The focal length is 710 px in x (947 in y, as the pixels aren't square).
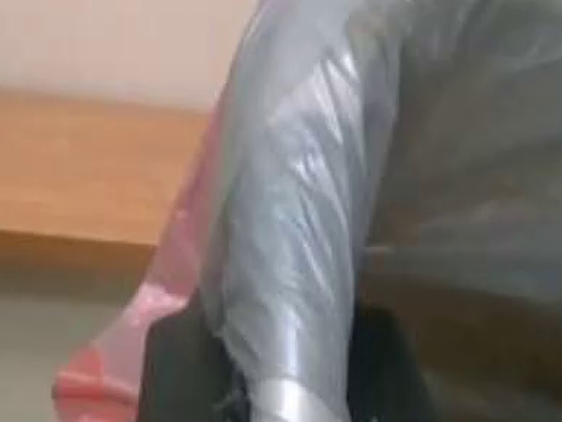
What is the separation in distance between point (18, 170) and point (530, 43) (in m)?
0.35

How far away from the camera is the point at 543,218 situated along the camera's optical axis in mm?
172

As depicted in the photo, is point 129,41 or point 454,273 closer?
point 454,273

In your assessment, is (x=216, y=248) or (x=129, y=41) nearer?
(x=216, y=248)

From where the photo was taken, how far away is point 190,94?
2.264 feet

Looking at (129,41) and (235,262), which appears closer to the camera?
(235,262)

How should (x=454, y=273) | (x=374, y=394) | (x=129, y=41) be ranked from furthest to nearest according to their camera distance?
(x=129, y=41) > (x=454, y=273) > (x=374, y=394)

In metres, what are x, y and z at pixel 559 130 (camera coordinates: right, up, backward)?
(0.060, 0.013, -0.161)

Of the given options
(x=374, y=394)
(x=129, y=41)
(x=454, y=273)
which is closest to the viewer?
(x=374, y=394)

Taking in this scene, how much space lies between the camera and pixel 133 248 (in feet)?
1.19

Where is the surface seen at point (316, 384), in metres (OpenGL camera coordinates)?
(0.005, -0.020, -0.110)

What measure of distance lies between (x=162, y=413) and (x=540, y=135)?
0.318 feet

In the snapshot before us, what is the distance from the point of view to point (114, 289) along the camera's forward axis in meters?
0.38

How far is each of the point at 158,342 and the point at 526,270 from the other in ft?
0.31

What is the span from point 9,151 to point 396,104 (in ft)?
1.23

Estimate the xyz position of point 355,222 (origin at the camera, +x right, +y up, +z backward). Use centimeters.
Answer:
(1.2, -0.2, -12.3)

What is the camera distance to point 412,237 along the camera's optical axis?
6.82 inches

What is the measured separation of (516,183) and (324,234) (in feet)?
0.22

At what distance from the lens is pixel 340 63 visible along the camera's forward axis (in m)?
0.13

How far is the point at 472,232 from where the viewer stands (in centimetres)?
17.4

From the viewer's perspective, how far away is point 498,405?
195mm

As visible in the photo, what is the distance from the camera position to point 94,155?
485 mm

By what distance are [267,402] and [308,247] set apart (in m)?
0.02
